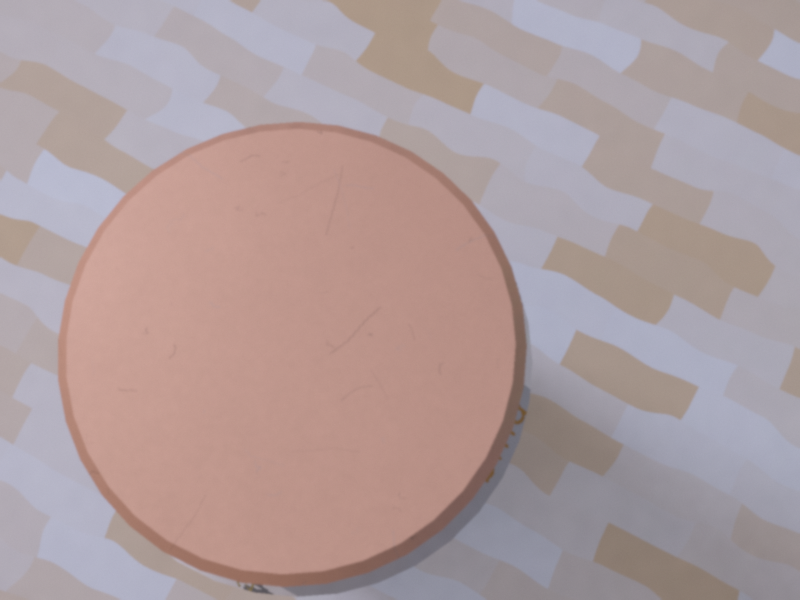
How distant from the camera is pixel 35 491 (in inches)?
10.99

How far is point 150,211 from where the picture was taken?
0.15 meters

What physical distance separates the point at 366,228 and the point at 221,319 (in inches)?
1.05

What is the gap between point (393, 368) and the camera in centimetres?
14.9

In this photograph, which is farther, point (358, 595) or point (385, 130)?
point (385, 130)

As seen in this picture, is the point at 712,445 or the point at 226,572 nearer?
the point at 226,572

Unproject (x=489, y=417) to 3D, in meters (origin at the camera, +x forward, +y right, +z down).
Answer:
(0.147, 0.014, 0.018)

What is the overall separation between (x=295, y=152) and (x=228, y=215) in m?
0.01

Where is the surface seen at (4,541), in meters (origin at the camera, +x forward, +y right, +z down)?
(0.276, -0.113, 0.069)

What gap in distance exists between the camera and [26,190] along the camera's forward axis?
0.30 metres

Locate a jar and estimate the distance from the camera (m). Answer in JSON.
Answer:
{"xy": [295, 359], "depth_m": 0.149}

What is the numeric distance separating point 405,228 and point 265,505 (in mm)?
48

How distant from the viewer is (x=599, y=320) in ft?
0.95

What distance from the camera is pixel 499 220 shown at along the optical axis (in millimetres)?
295

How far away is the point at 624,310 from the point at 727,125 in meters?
0.07

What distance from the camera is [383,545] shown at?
5.65 inches

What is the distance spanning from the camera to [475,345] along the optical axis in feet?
0.49

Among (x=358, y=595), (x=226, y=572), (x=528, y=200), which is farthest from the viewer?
(x=528, y=200)
